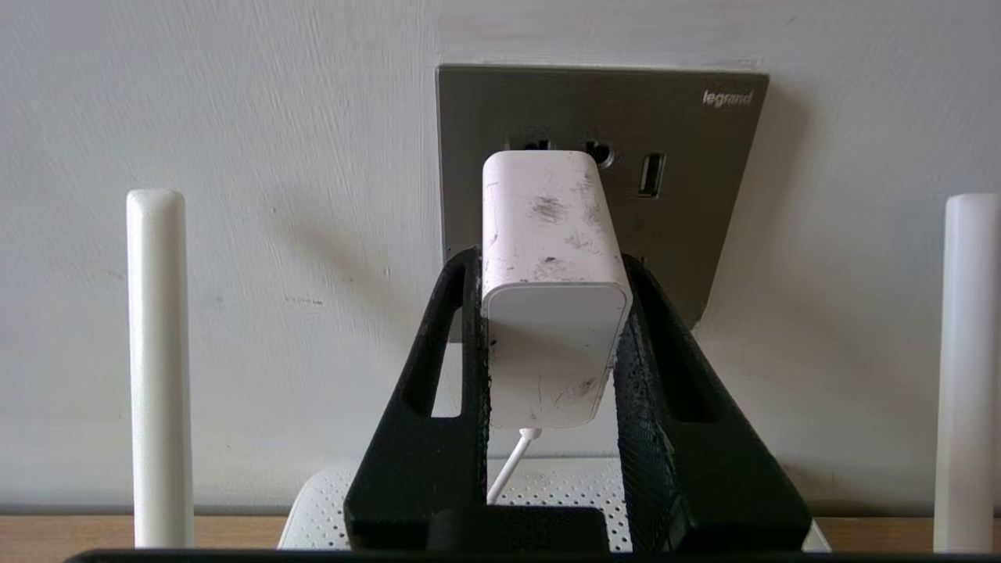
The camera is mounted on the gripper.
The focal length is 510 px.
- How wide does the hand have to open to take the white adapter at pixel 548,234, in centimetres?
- 2.8 centimetres
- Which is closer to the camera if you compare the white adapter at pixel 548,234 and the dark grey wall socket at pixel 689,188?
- the white adapter
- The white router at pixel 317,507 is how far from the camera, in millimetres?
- 192 millimetres
